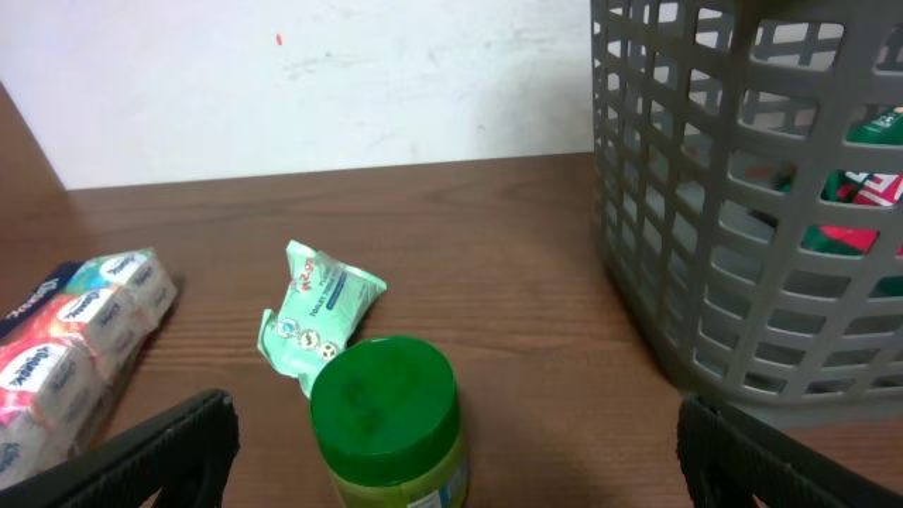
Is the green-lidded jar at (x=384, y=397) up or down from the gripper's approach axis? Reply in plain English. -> In the gripper's own frame, pointing straight at the green-lidded jar at (x=384, y=397) requires the gripper to move down.
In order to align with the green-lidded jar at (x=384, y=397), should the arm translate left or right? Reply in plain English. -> With respect to the fingers, the green-lidded jar at (x=384, y=397) is located on the left.
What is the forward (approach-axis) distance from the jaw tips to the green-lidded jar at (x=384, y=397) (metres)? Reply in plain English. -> The approach depth from the fingertips to the green-lidded jar at (x=384, y=397) is about 0.084 m.
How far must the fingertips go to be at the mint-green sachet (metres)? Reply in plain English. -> The mint-green sachet lies roughly 0.258 m from the fingertips.
